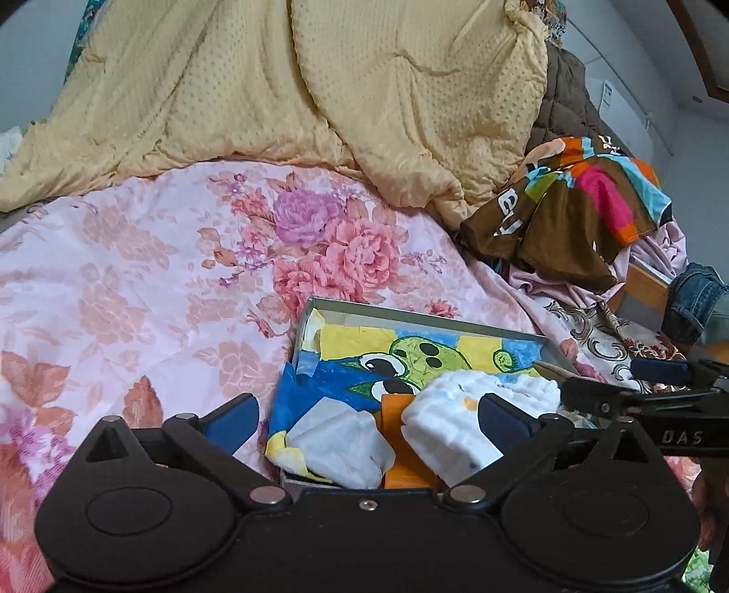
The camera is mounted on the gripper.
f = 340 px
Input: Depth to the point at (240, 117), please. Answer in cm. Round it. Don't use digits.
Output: fifty-three centimetres
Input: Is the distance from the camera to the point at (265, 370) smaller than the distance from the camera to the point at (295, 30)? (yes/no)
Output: yes
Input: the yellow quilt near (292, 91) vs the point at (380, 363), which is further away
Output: the yellow quilt near (292, 91)
